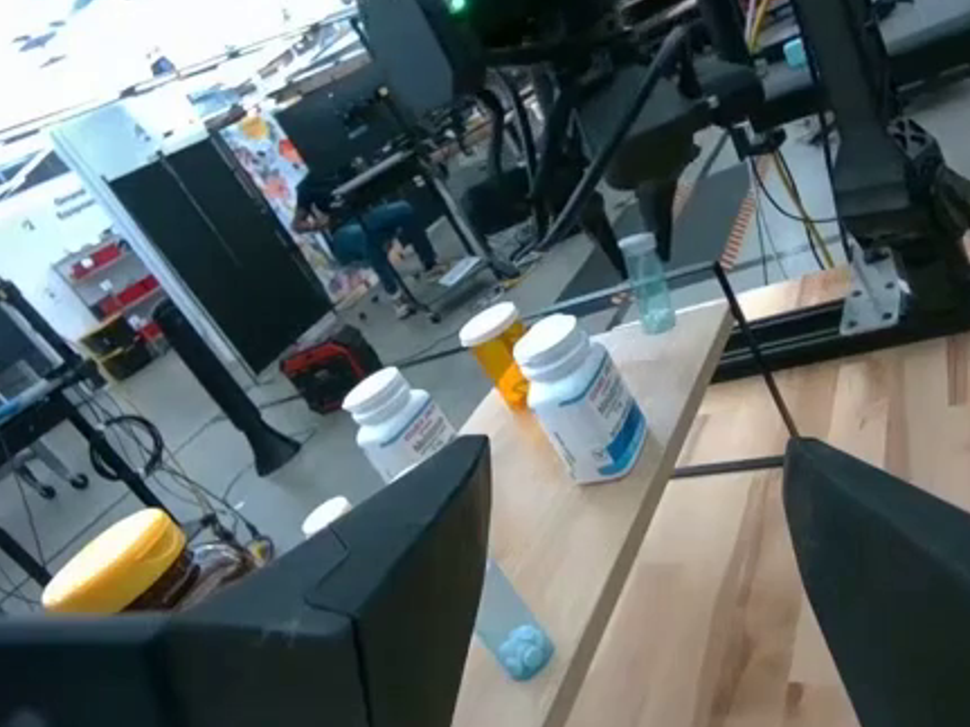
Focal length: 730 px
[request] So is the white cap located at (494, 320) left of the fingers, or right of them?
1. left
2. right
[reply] 1
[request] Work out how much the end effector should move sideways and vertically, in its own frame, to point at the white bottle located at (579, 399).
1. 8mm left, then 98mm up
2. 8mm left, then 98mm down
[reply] 2
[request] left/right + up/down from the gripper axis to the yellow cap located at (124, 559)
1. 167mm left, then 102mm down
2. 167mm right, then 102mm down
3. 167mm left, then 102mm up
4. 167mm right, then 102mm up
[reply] 1
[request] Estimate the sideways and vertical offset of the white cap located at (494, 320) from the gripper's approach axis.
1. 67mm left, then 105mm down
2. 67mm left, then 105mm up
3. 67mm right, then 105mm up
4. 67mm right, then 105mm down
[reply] 1
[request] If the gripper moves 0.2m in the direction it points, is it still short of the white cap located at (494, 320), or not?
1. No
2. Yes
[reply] 2
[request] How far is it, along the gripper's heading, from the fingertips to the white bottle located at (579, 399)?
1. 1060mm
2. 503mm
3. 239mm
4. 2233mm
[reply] 3
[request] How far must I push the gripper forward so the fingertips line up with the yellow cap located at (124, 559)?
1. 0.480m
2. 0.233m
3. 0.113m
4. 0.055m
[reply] 3
